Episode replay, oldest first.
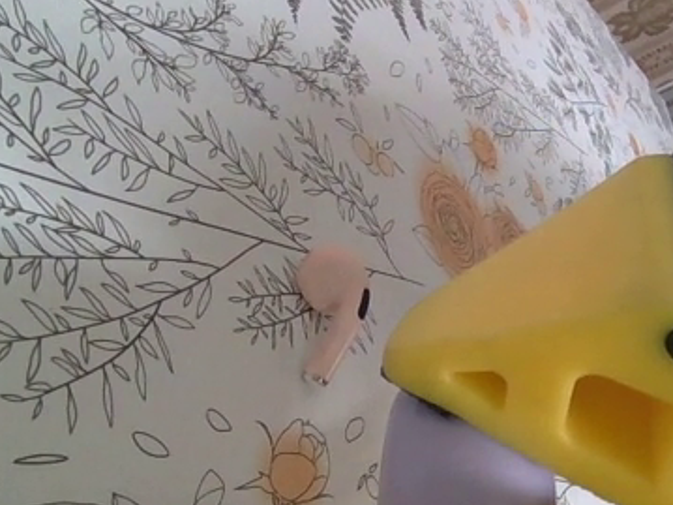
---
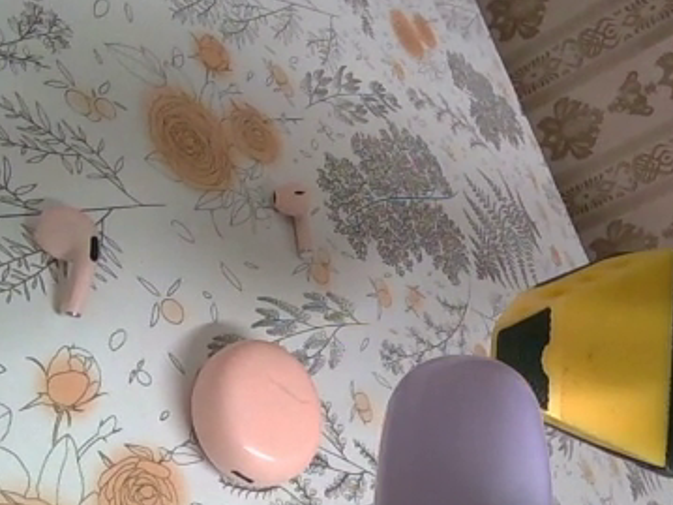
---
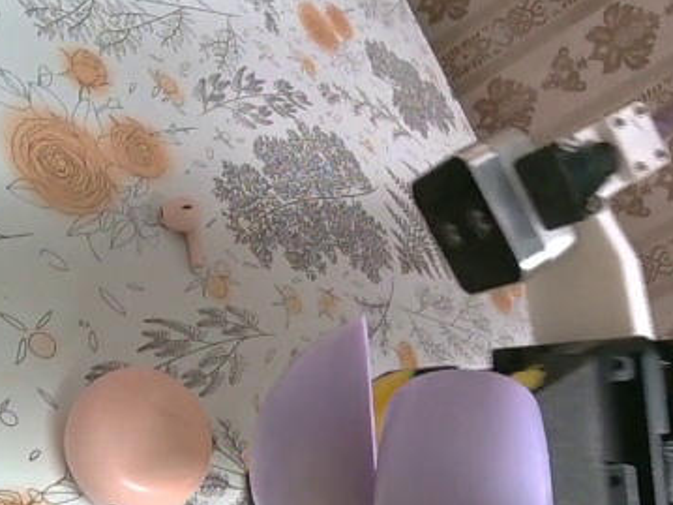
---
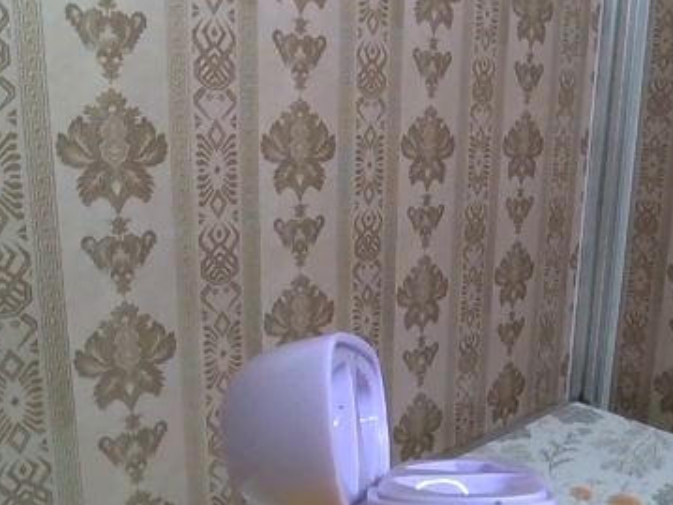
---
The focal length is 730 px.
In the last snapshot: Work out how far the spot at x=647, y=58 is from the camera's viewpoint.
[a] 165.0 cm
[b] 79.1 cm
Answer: b
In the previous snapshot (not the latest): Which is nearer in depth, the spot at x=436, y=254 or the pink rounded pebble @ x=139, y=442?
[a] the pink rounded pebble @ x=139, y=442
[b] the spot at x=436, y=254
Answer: a
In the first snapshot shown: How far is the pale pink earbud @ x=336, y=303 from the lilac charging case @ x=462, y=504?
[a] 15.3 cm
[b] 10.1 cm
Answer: b
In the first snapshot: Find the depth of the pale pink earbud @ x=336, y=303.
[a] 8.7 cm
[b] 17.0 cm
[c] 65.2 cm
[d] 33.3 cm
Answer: b
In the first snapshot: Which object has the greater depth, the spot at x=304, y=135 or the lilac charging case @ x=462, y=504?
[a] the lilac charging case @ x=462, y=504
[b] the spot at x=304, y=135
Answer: b
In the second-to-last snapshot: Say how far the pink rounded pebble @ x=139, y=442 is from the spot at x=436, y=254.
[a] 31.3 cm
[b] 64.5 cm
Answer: a
